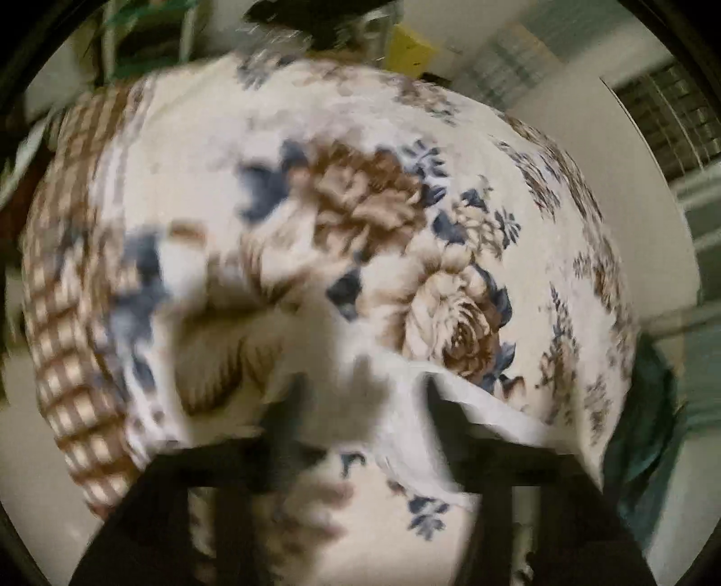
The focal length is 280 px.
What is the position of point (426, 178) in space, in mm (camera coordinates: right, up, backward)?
(69, 134, -265)

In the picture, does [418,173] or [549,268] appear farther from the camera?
[549,268]

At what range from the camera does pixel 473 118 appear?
1.329 ft

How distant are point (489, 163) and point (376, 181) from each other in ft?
0.843

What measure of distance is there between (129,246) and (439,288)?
239mm

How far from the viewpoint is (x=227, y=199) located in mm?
162

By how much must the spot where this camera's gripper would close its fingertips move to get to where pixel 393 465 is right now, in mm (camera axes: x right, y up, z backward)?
(23, -82, -41)

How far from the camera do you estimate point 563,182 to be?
1.902 ft

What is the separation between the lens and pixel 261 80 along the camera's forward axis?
0.684 ft

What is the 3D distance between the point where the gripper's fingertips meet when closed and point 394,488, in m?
0.112

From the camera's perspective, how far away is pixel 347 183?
213mm

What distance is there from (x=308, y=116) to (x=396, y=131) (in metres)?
0.108

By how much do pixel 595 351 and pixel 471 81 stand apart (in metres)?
1.630

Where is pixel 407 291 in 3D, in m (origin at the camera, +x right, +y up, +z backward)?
(0.035, 0.009, -0.211)

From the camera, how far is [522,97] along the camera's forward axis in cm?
101.8

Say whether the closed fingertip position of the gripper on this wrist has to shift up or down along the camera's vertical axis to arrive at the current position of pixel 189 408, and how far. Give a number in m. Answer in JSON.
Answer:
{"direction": "down", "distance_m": 0.025}

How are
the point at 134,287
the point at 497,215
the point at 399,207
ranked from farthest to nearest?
the point at 497,215 > the point at 399,207 > the point at 134,287

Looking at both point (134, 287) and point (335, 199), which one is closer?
point (134, 287)

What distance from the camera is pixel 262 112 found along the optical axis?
19.6cm

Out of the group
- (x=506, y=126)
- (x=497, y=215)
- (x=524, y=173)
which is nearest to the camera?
(x=497, y=215)

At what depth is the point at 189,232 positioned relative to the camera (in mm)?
145

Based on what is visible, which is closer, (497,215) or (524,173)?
(497,215)

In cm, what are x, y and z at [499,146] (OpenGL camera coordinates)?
(26.3, 30.2, -41.4)

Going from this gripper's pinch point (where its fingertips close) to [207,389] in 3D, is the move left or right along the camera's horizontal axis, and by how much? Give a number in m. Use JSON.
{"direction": "left", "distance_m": 0.088}

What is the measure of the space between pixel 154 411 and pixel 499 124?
73.2 centimetres

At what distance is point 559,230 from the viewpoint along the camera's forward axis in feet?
1.437

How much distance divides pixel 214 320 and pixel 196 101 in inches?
8.33
